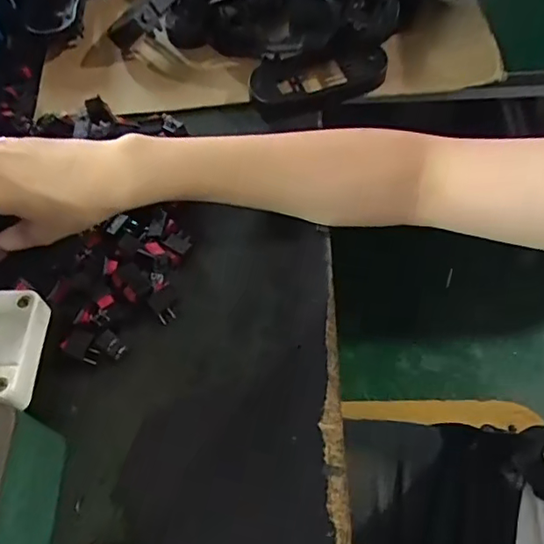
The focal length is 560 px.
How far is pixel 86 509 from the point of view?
0.32m

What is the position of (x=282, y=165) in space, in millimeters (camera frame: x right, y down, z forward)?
(7, -70, 363)

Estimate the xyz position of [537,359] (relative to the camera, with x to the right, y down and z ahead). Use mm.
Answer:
(516, 170, 1081)

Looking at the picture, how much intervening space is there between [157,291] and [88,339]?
5.3 centimetres

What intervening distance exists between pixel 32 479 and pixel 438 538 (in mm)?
313

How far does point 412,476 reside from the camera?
49.0 cm

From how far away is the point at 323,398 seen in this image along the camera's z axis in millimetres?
340

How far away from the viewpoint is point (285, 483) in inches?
12.47

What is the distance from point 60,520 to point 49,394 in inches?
2.93

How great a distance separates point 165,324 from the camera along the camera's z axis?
368 mm

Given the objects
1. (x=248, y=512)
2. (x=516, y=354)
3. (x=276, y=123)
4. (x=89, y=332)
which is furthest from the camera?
(x=516, y=354)

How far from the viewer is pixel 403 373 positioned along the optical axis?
110.0cm

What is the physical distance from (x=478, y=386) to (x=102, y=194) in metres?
0.96

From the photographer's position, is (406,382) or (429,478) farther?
(406,382)

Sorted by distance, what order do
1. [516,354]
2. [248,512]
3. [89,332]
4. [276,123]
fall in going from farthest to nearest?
[516,354]
[276,123]
[89,332]
[248,512]

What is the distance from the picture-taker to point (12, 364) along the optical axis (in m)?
0.30

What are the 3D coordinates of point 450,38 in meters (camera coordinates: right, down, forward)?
(0.155, -0.203, 0.483)

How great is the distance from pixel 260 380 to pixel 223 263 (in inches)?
3.46

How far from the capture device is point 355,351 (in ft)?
3.60

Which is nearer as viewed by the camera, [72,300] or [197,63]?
[72,300]

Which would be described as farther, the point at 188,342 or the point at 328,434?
the point at 188,342

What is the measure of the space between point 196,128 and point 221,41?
3.50 inches

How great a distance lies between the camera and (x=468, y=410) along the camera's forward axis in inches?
24.78
